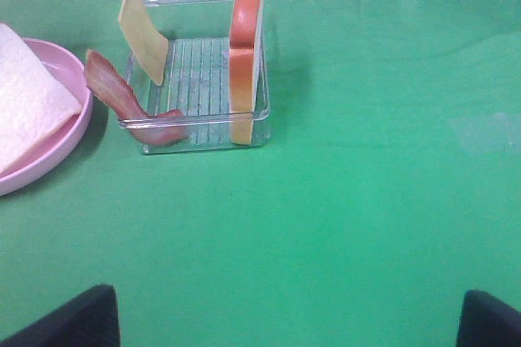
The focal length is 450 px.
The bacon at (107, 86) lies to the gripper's left.
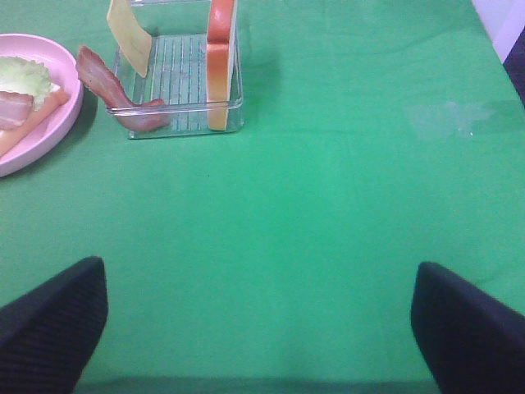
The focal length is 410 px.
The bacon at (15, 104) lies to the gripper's left.
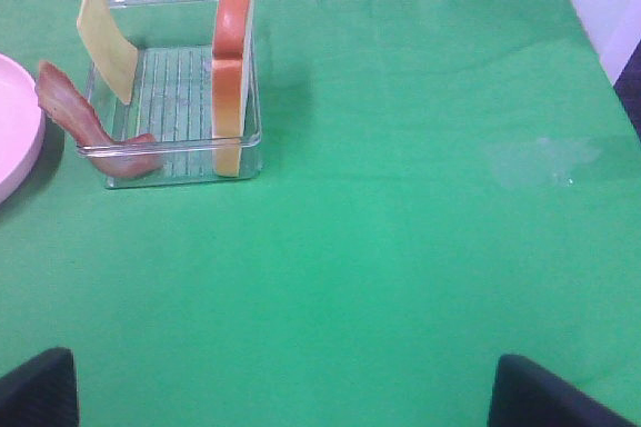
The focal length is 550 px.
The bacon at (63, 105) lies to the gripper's left.
